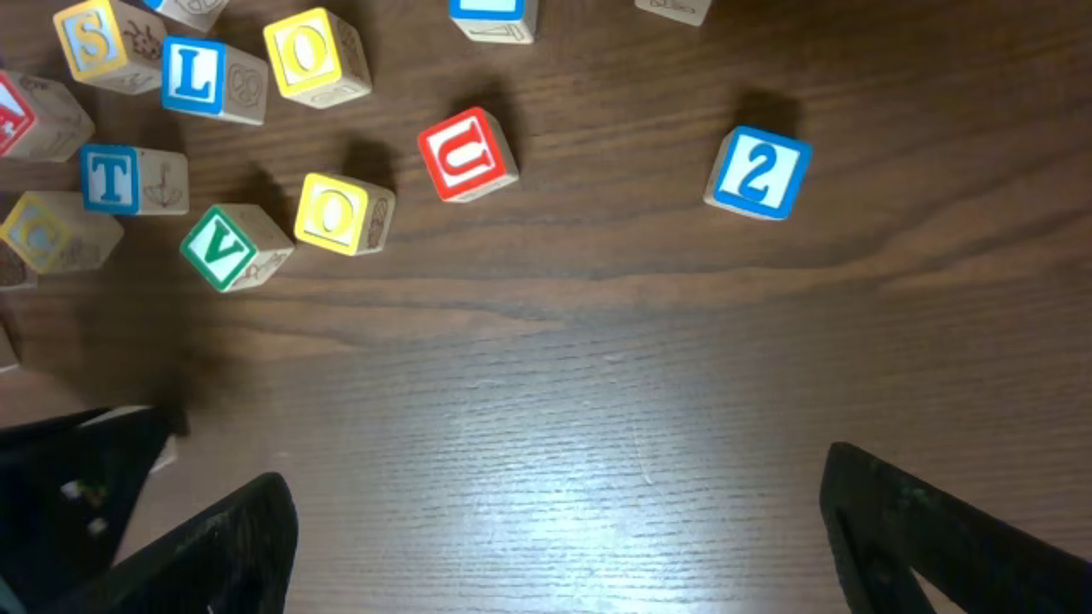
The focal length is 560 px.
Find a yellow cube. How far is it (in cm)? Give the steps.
Position in the image: (316, 50)
Edge pixels: (275, 72), (360, 45)
Span in pixels = √((360 − 275)² + (72 − 45)²) = 89 px
Physical span ≈ 3.8 cm
Distance from the camera = focal length × physical span / span in pixels = 560 × 3.8 / 89 = 23.9 cm
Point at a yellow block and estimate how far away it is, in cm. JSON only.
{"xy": [96, 53], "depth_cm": 24.3}
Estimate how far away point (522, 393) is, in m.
0.271
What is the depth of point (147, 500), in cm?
31.6
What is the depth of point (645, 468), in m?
0.267
